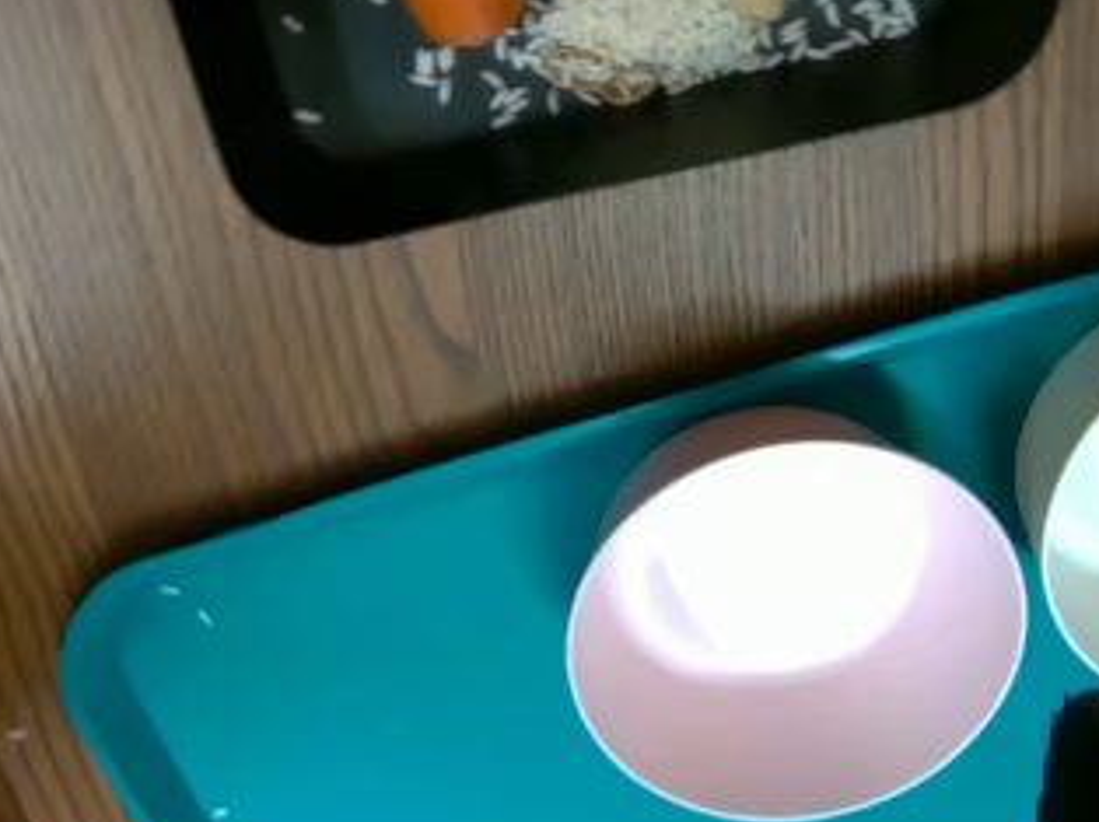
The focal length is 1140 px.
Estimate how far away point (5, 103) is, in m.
0.289
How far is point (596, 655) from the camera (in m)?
0.312
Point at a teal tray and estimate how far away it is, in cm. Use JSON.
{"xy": [313, 666], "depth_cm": 35.4}
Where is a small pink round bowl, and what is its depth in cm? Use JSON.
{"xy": [796, 631], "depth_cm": 34.4}
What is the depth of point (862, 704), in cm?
33.1
